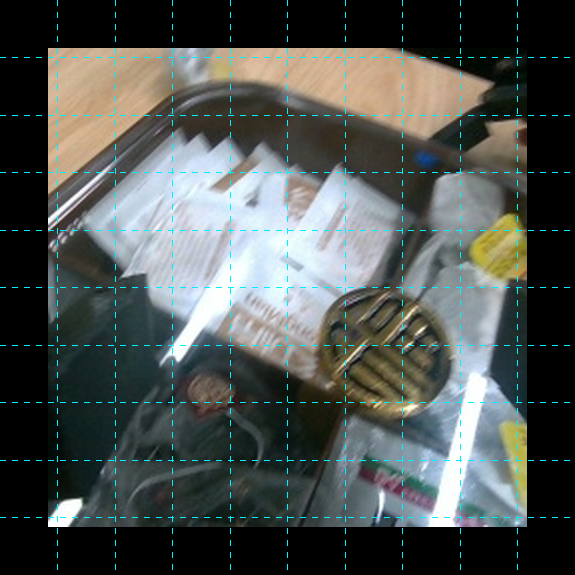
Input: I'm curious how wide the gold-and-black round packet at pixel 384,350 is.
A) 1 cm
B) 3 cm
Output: B)
